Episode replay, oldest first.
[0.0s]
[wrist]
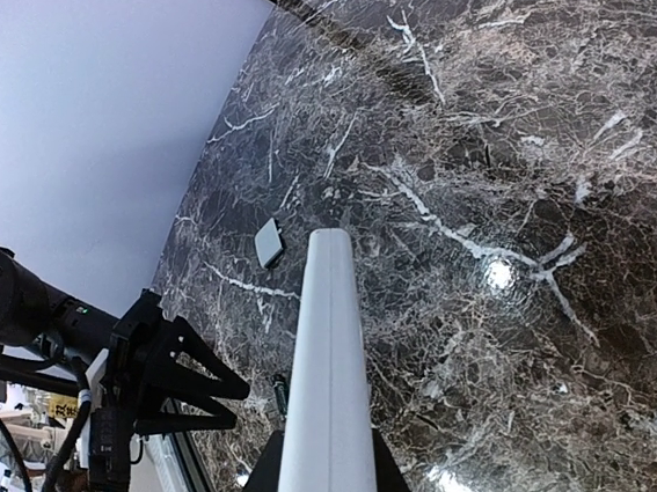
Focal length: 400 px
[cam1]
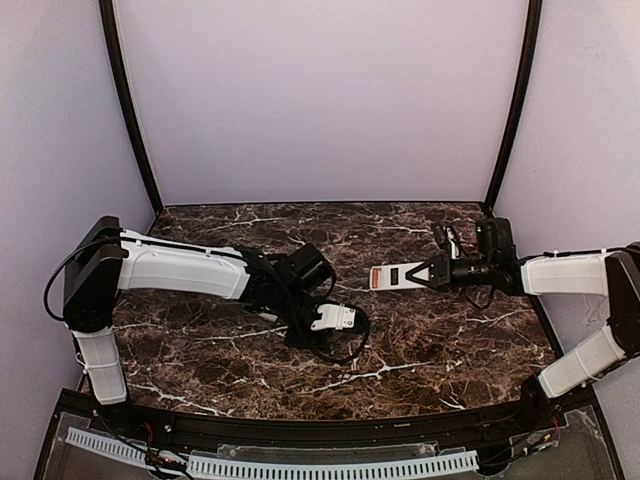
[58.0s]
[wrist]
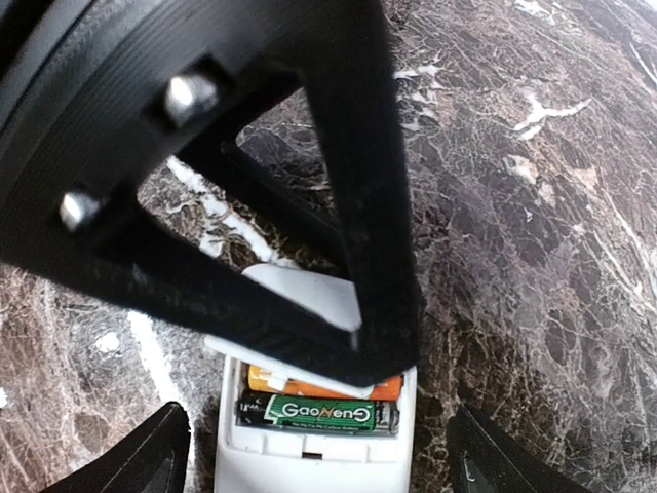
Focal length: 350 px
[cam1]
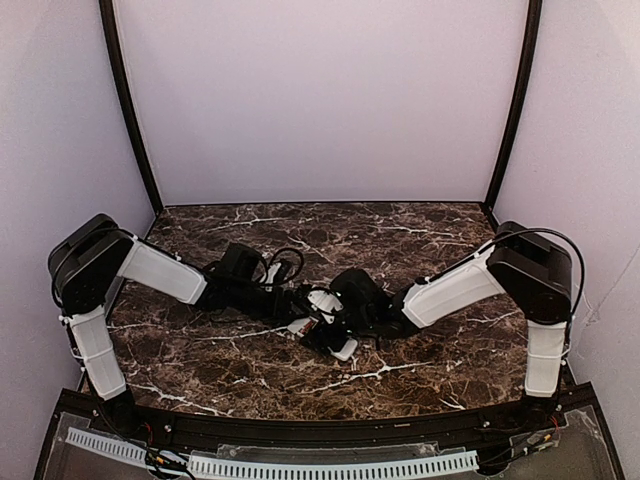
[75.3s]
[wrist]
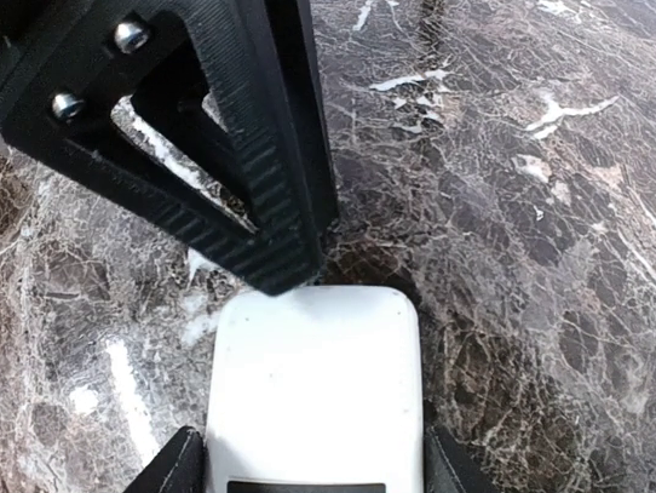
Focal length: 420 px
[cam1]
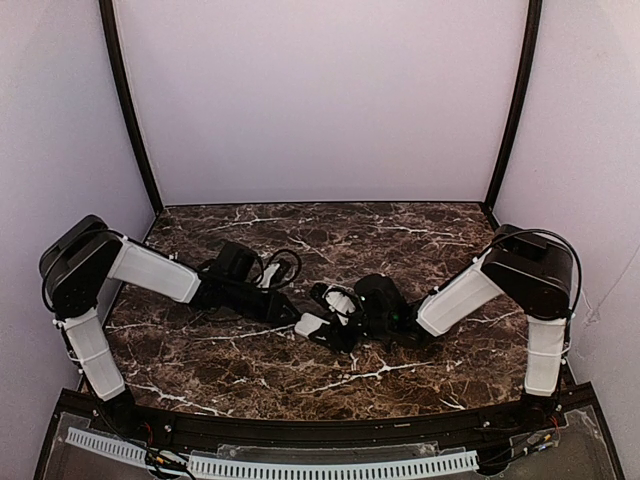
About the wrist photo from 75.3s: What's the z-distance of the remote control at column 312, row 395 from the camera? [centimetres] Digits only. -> 9.5
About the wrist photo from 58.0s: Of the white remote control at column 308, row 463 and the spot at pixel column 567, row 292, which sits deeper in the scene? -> spot at pixel column 567, row 292
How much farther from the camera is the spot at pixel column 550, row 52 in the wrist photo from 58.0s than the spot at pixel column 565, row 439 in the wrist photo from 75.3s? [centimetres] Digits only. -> 6.1
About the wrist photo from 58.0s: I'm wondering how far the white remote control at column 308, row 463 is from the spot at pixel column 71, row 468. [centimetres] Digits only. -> 9.8
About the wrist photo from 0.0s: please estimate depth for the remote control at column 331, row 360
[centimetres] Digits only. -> 8.3
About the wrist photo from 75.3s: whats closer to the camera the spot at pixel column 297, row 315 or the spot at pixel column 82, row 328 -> spot at pixel column 297, row 315
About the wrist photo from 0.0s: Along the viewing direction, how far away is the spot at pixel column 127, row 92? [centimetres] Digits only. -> 67.7
